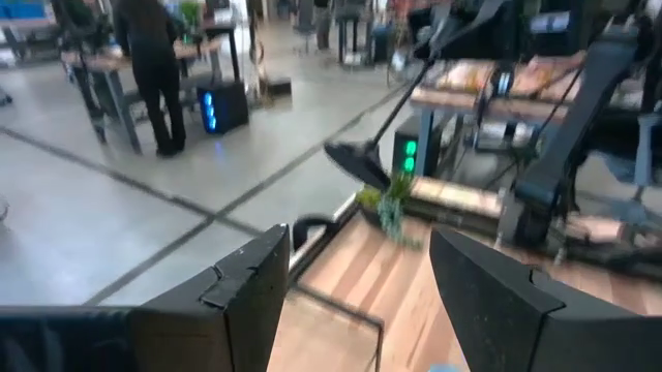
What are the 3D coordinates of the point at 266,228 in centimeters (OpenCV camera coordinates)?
(-43.2, 25.8, 218.3)

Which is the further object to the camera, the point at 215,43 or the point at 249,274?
the point at 215,43

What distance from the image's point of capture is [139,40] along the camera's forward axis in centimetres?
249.7

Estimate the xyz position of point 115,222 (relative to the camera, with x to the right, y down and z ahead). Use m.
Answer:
(-1.458, 0.225, 2.230)

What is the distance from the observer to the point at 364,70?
5555 mm

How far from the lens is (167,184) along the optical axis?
2.660m

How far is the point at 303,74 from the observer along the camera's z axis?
5.374m

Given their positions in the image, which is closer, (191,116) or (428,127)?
(428,127)

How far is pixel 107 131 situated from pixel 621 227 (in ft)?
13.700

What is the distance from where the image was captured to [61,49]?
2890 millimetres

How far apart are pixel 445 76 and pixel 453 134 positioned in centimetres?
87.8

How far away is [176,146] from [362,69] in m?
3.490

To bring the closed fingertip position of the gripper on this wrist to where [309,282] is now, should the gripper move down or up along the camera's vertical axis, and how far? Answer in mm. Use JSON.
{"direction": "down", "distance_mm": 154}

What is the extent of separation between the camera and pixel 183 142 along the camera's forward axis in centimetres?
315.8

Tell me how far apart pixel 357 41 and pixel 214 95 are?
288.2cm

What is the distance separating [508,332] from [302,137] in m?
3.447

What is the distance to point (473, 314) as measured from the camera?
0.266 ft

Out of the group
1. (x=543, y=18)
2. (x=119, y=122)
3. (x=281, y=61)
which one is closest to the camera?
(x=543, y=18)

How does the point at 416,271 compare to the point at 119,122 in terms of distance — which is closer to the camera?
the point at 416,271

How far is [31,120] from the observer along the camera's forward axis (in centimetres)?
386.5

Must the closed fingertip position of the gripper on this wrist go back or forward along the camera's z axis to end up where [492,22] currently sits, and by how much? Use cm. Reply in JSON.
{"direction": "forward", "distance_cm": 19.1}

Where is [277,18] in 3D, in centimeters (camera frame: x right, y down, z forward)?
(-89.4, -277.7, 541.0)

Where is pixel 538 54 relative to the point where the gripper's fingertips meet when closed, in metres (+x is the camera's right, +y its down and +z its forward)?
(0.178, -0.143, 0.195)

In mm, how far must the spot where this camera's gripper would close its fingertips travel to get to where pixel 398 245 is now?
623

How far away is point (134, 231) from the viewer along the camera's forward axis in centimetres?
215.3

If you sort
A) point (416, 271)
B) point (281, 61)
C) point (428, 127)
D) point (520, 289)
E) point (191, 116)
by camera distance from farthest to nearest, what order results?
point (281, 61), point (191, 116), point (428, 127), point (416, 271), point (520, 289)

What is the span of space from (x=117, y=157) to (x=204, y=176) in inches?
39.12
